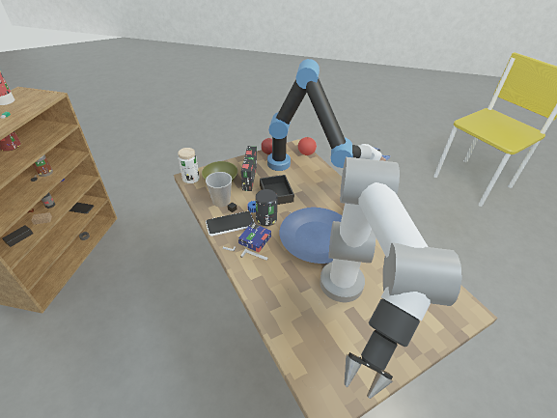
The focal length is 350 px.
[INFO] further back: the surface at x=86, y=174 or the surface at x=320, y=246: the surface at x=86, y=174
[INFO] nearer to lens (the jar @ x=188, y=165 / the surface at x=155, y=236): the jar @ x=188, y=165
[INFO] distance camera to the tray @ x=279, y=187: 4.5 feet
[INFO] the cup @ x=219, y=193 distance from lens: 4.0 feet
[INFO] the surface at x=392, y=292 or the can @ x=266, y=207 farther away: the can @ x=266, y=207
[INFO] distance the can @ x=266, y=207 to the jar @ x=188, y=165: 1.2 feet
